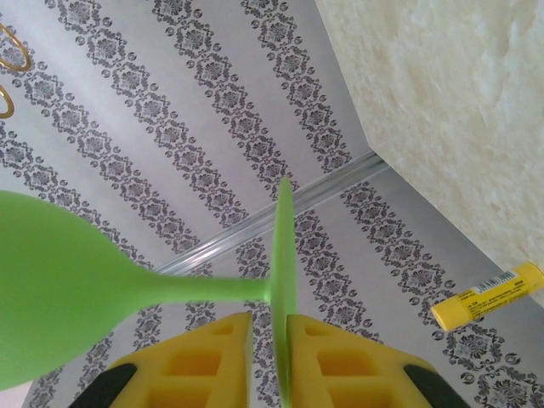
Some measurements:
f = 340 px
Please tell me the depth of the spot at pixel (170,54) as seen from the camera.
58.0 centimeters.
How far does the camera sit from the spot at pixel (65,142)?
63.2 centimeters.
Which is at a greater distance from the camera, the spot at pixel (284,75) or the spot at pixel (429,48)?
The spot at pixel (284,75).
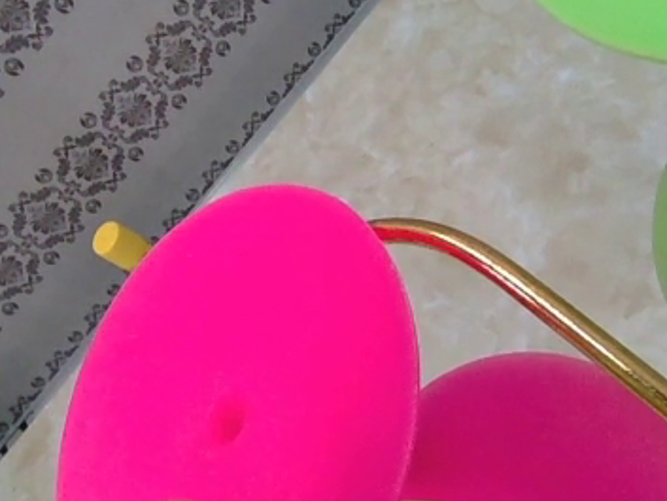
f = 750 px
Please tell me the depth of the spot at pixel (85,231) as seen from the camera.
65.8 centimeters.
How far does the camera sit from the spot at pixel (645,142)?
45.7 centimeters.
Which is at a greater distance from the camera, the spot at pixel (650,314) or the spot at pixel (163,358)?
The spot at pixel (650,314).
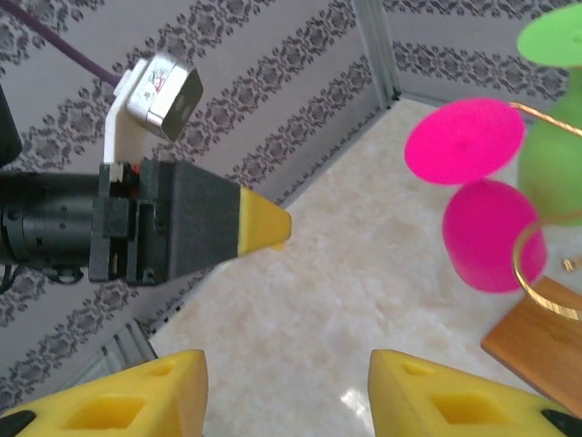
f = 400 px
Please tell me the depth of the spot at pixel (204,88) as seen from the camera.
65.6 centimeters.
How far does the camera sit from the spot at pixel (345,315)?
59.2 centimeters.
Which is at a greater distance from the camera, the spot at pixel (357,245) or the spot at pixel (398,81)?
The spot at pixel (398,81).
